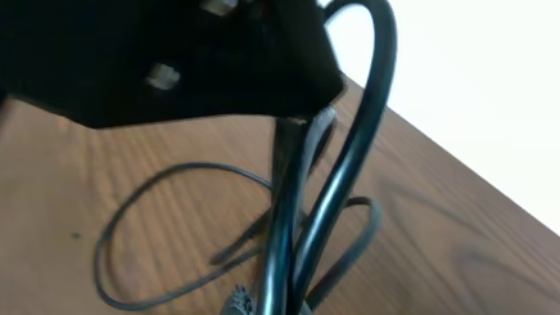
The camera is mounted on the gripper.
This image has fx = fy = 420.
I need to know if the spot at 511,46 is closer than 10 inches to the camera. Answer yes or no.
no
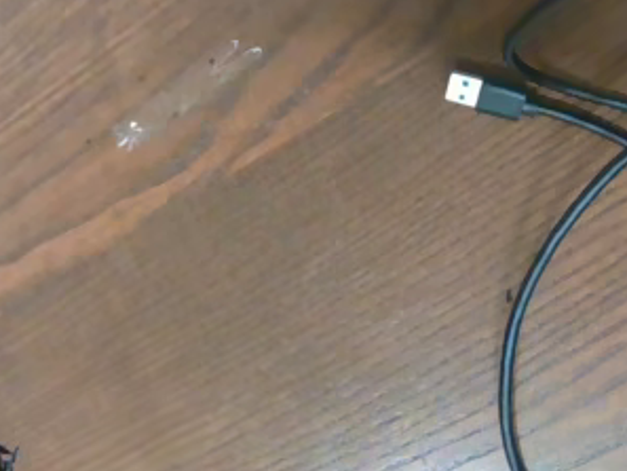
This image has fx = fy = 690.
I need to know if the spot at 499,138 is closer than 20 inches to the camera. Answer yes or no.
yes
